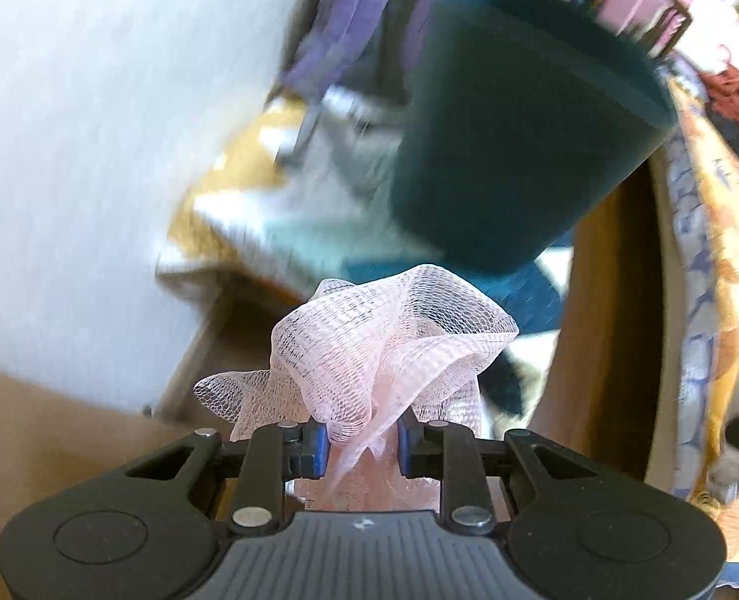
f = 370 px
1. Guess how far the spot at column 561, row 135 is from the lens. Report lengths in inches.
9.1
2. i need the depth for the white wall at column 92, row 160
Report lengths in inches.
10.3
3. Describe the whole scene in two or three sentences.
At the bottom of the view, a black two-fingered gripper is pinching a crumpled piece of light pink netting. Behind it are a dark green bin and a multicoloured rug or cloth with yellow, white and blue areas, next to a pale wall. Something purple with straps is near the top, and colourful patterned fabric runs along the right side.
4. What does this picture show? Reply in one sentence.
A black gripper holds a piece of pale pink mesh fabric, with a dark green bin and a patterned rug behind it.
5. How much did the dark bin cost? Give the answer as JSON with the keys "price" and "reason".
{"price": null, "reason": "The photo doesn't show what the bin cost, so I can't tell."}
